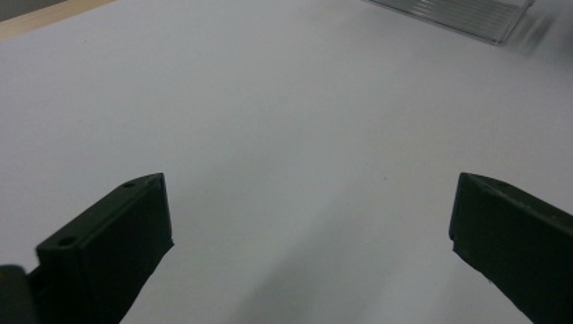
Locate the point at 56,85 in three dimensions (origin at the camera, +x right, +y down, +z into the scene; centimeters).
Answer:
(-19.1, -6.3, 24.1)

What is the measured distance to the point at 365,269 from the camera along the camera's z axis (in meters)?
0.153

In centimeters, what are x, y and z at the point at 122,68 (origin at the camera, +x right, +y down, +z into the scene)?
(-14.4, -8.3, 25.7)

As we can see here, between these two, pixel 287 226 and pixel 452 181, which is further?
pixel 452 181

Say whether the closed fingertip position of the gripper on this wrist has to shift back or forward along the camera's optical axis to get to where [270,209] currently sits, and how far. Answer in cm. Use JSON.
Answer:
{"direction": "forward", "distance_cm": 6.1}

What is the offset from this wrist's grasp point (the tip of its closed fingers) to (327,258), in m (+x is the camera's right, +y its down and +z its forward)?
(0.012, 0.045, 0.044)

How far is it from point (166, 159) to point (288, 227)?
0.094 m

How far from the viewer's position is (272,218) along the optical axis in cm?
17.1

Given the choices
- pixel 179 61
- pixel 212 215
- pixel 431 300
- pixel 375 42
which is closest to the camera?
pixel 431 300

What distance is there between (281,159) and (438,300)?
0.386 ft

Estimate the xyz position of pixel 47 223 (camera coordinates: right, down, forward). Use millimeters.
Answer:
(-136, 36, 166)

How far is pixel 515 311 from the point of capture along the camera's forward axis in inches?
5.59

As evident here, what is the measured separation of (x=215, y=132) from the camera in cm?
21.1

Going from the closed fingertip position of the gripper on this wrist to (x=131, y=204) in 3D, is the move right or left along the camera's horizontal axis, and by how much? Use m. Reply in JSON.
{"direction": "left", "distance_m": 0.048}

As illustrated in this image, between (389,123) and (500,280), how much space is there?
6.21 inches

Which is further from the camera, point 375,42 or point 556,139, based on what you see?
point 375,42

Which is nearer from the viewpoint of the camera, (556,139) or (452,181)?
(452,181)

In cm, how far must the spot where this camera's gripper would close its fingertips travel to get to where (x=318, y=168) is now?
8.1

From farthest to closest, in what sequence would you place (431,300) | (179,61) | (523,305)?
(179,61)
(431,300)
(523,305)

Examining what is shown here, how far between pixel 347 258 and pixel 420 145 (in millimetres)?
103

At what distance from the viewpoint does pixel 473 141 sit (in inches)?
8.28

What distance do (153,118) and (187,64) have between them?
7.0cm

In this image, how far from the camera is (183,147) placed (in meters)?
0.202

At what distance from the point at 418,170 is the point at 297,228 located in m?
0.091

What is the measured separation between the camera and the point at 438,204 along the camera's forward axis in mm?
178

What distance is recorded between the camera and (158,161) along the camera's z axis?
0.638 feet

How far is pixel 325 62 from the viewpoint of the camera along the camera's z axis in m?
0.266
